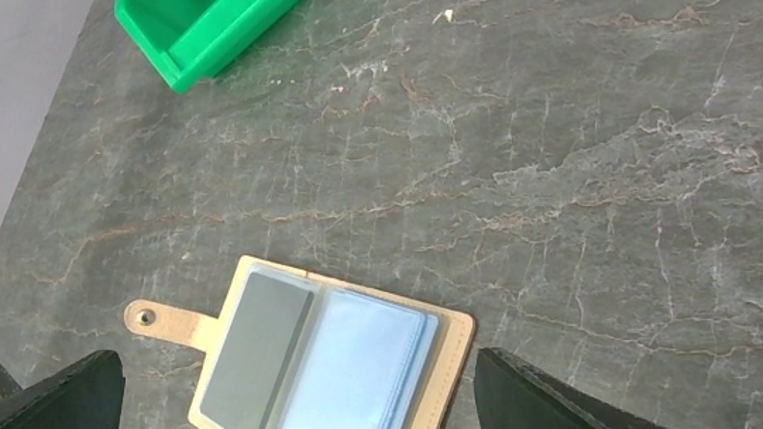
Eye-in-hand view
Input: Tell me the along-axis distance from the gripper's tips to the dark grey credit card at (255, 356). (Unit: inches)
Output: Approx. 3.9 in.
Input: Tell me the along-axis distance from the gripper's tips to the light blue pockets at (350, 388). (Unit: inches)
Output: Approx. 2.4 in.
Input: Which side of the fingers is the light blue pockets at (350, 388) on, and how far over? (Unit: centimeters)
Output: 2.3 cm to the right.
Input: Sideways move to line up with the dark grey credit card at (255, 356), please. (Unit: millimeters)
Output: 24 mm to the left.
